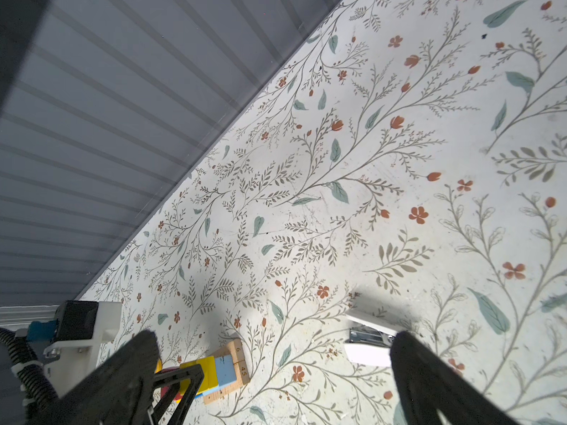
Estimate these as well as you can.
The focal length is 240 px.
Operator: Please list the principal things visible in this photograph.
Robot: Floral surface, grey ridged panel, small white object, multicoloured object with wooden parts, dark gripper fingers, robotic equipment
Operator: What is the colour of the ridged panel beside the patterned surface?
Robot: Grey
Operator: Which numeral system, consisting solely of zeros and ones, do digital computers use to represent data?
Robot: The binary system
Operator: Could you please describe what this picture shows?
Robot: The picture shows a pale surface with a botanical pattern beside a grey ridged panel, with a few small objects and parts of robotic equipment near the lower edge.
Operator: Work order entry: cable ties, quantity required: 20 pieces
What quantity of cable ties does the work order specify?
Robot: 20 pieces
Operator: Which is farther from the spot the photo was taken from, the small white stapler @ (370, 342) or the surface at (334, 59)?
Robot: The surface at (334, 59).
